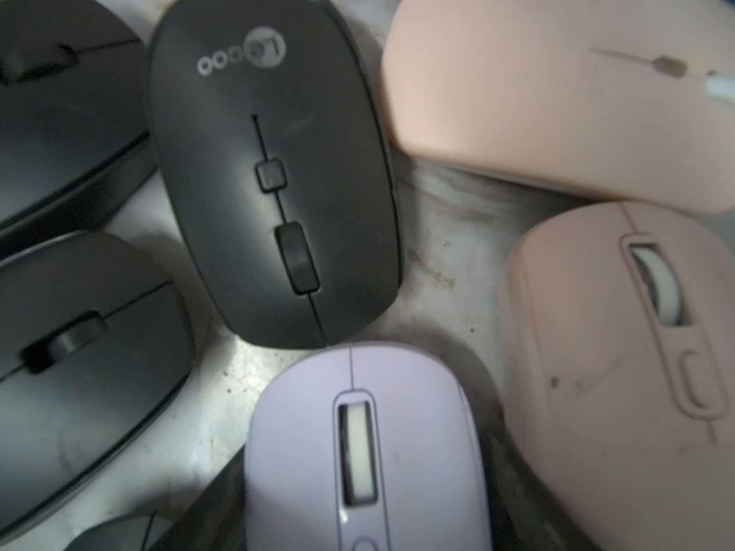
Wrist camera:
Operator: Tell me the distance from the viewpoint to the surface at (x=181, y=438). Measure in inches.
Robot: About 3.9 in.
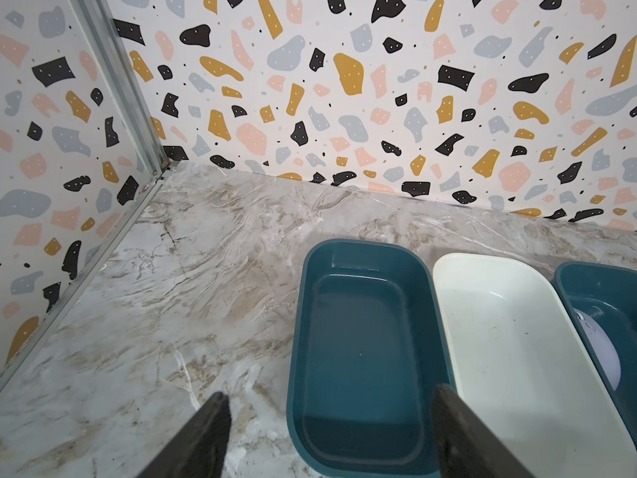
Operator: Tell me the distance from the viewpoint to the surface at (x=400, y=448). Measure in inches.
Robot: About 11.1 in.
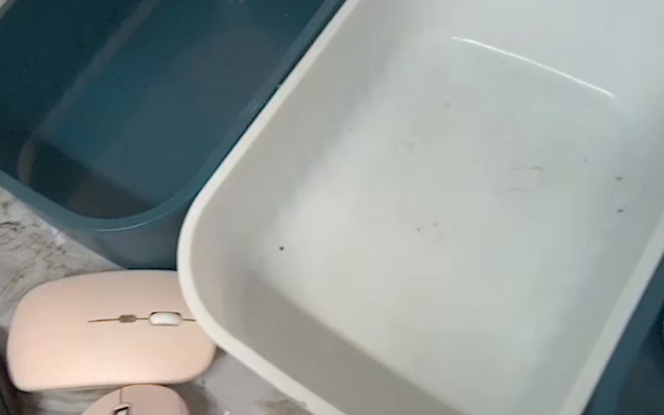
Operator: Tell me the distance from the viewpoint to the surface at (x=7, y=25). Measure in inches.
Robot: About 12.1 in.
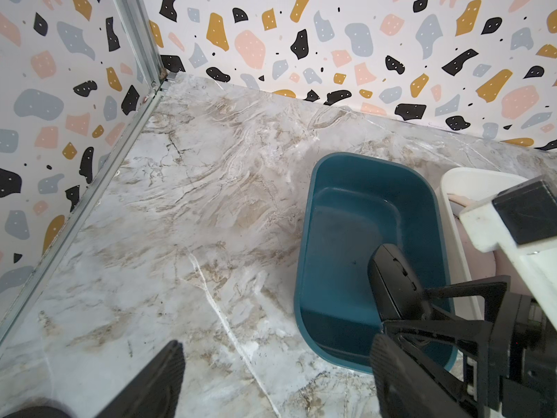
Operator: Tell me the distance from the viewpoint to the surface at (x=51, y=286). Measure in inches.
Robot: About 10.5 in.
